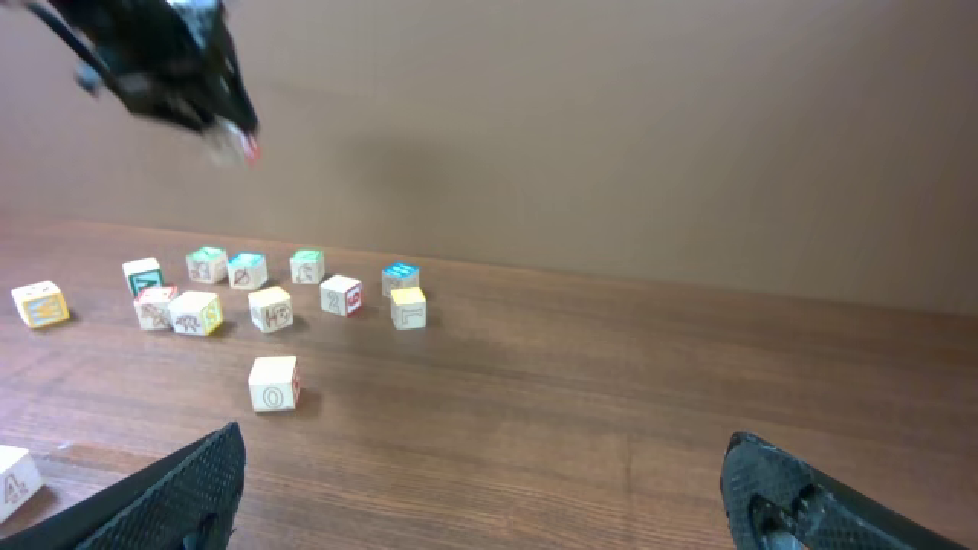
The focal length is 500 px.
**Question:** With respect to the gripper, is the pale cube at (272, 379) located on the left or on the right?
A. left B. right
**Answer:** A

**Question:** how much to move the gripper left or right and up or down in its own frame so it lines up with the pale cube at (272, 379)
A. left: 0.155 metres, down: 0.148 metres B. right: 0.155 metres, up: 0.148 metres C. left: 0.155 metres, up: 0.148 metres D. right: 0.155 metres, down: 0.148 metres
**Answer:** A

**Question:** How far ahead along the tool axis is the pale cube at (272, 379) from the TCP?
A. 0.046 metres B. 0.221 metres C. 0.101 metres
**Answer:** B

